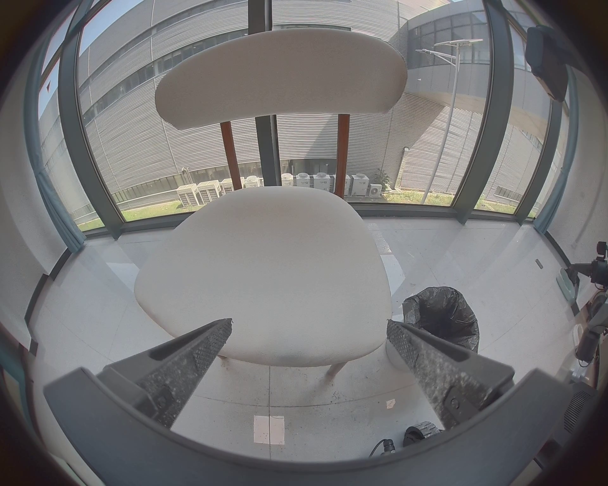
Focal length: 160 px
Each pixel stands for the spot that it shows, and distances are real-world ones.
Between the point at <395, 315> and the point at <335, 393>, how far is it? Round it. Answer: A straight line from the point at <335, 393> to the point at <395, 315> would be 36 centimetres long.
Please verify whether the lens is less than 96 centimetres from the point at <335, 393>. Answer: Yep.
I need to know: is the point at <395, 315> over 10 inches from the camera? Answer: Yep.
